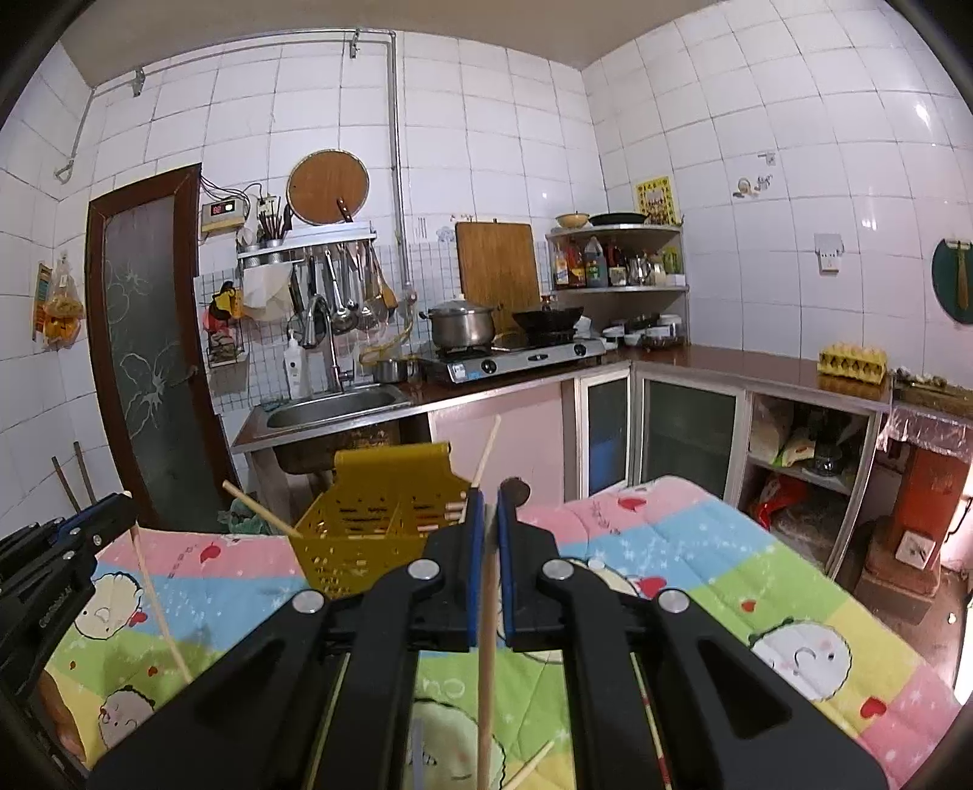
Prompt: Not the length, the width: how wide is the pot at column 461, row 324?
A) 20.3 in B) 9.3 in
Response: B)

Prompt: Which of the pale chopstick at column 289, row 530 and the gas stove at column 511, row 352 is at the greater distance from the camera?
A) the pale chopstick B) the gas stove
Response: B)

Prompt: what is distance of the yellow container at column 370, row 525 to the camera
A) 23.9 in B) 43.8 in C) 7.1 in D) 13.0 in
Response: D)

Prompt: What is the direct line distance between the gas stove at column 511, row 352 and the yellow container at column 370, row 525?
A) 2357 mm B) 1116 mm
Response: B)

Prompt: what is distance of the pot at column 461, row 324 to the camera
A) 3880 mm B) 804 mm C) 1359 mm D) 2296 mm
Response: C)

